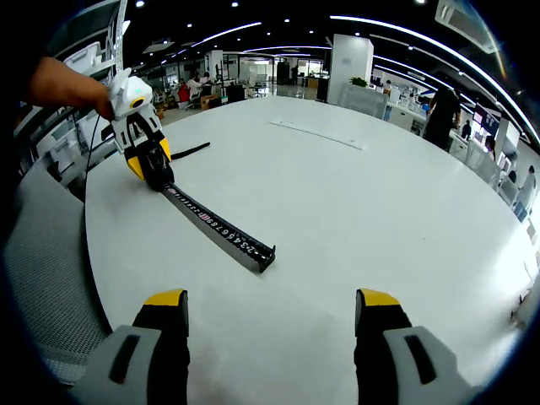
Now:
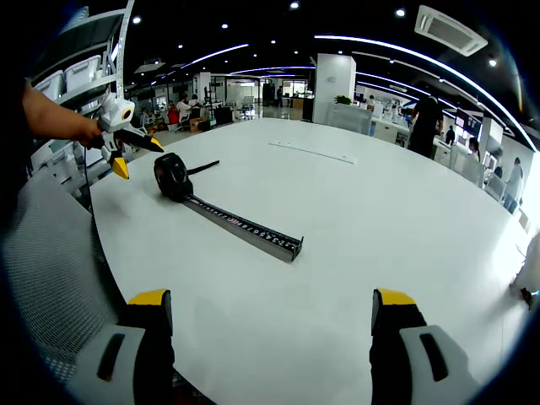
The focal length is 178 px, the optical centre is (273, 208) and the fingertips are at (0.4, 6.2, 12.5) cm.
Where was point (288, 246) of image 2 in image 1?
[258, 254]
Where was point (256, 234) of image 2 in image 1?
[225, 235]
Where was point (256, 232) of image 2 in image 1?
[224, 233]
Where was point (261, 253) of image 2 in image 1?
[229, 259]
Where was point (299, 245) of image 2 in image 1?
[270, 254]
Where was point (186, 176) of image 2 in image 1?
[165, 163]
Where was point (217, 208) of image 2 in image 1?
[192, 200]
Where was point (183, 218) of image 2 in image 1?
[160, 211]
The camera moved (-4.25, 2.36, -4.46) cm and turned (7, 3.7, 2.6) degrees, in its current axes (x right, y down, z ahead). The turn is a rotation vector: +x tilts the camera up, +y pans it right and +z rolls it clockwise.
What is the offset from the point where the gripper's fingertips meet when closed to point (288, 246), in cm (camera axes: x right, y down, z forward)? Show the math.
Match in image 1: (258, 254)
Lens distortion: small
Without the rotation = (258, 254) rotated by (-7, -3.7, -2.6) degrees = (248, 279)
Parallax in x = 248 - 288 = -40 px
Pixels from centre = 248 - 273 = -25 px
Depth = (focal length × move right - pixels from centre × move ahead) / parallax = (178 × (-4.25) - (-25) × (-4.46)) / (-40) = (-756.5 - 111.5) / (-40) = -868 / (-40) = 21.7 cm
Right of the camera = (x - centre x) × depth / focal length = (288 - 273) × 21.7 / 178 = 1.8 cm
Down from the camera = (y - centre y) × depth / focal length = (246 - 208) × 21.7 / 178 = 4.6 cm
Offset = (right, down, depth) - fingertips = (1.8, 4.6, 21.7) - (0.4, 6.2, 12.5) = (1.4, -1.6, 9.2) cm
If I closed now, would that point be between the fingertips? no
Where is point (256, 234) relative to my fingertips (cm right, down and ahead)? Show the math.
Match in image 1: (225, 235)
Lens distortion: small
Without the rotation = (225, 235) rotated by (-7, -3.7, -2.6) degrees = (213, 261)
Parallax in x = 213 - 256 = -43 px
Pixels from centre = 213 - 273 = -60 px
Depth = (focal length × move right - pixels from centre × move ahead) / parallax = (178 × (-4.25) - (-60) × (-4.46)) / (-43) = (-756.5 - 267.6) / (-43) = -1024.1 / (-43) = 23.8 cm
Right of the camera = (x - centre x) × depth / focal length = (256 - 273) × 23.8 / 178 = -2.3 cm
Down from the camera = (y - centre y) × depth / focal length = (234 - 208) × 23.8 / 178 = 3.5 cm
Offset = (right, down, depth) - fingertips = (-2.3, 3.5, 23.8) - (0.4, 6.2, 12.5) = (-2.7, -2.7, 11.3) cm
If I closed now, would that point be between the fingertips? no
